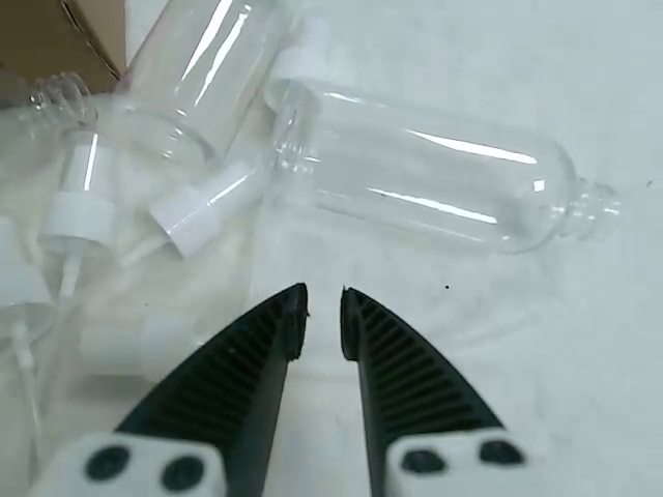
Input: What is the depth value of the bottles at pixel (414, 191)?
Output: 0.193 m.
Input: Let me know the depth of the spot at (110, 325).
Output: 0.169 m.
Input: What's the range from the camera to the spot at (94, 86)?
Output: 0.196 m.
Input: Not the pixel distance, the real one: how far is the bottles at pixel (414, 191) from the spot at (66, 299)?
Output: 0.140 m.
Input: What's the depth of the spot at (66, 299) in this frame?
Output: 0.173 m.
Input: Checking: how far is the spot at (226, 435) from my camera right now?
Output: 0.085 m.
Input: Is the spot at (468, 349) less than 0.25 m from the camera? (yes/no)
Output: Yes.
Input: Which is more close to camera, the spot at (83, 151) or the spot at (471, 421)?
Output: The spot at (471, 421).
